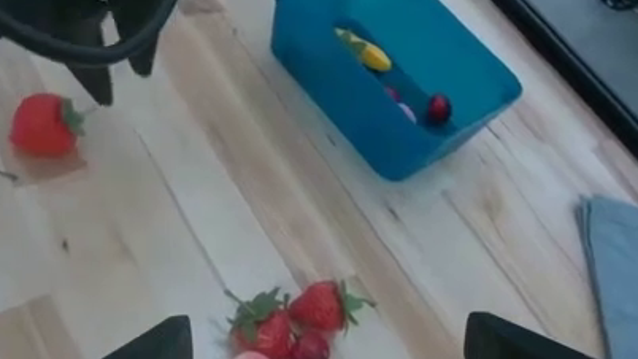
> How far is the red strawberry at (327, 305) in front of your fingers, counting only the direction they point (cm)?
The red strawberry at (327, 305) is 18.3 cm ahead.
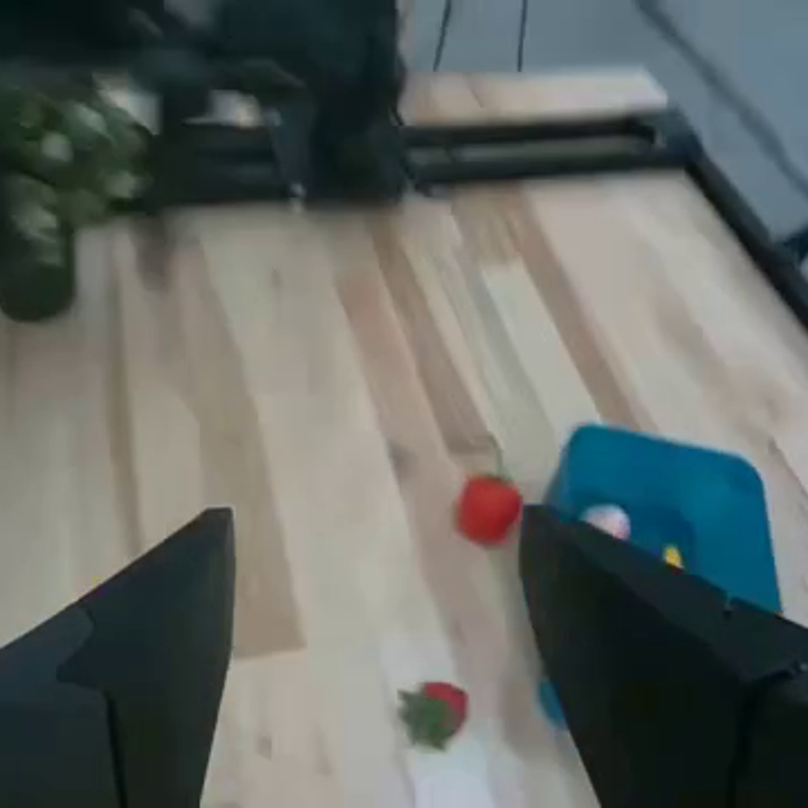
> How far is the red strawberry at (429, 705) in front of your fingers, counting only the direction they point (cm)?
The red strawberry at (429, 705) is 22.7 cm ahead.
